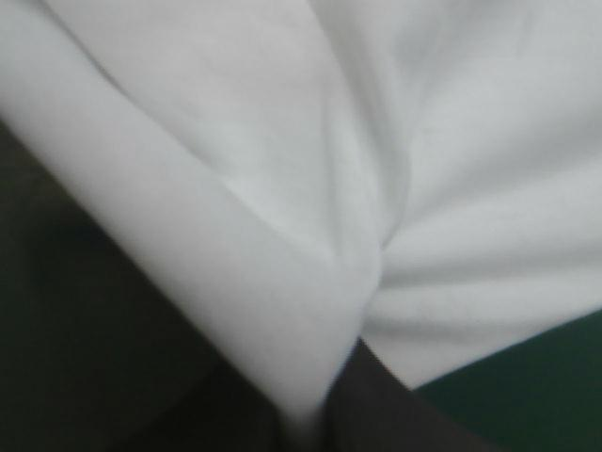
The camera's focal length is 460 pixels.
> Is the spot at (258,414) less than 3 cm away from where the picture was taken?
no
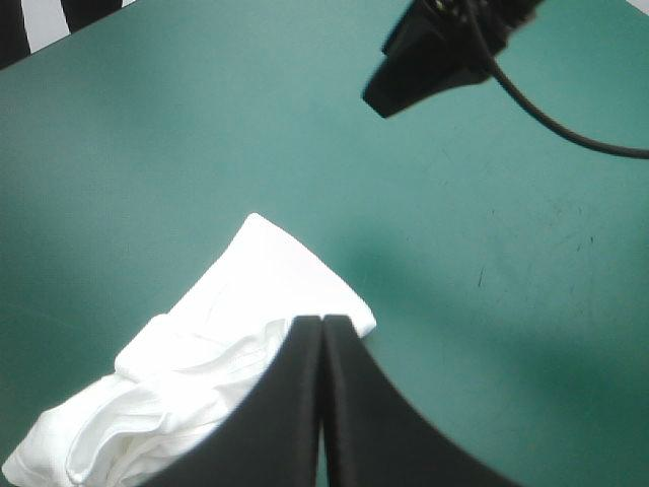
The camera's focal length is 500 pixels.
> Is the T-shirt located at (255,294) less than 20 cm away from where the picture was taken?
no
